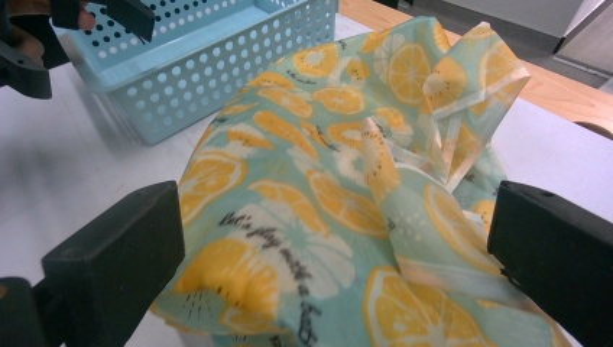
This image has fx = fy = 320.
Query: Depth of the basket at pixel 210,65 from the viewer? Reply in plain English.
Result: Measured from the camera, the basket at pixel 210,65 is 320 mm away.
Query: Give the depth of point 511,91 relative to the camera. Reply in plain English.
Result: The distance between the lens and point 511,91 is 207 mm.
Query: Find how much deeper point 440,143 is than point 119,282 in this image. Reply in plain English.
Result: The depth offset of point 440,143 relative to point 119,282 is 169 mm.
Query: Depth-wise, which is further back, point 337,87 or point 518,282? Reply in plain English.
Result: Measured from the camera, the farther of point 337,87 and point 518,282 is point 337,87.
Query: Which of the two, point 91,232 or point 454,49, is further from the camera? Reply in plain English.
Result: Between point 91,232 and point 454,49, the object deeper in the scene is point 454,49.
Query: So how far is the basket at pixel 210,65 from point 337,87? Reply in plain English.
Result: In the real scene, the basket at pixel 210,65 and point 337,87 are separated by 132 mm, point to point.
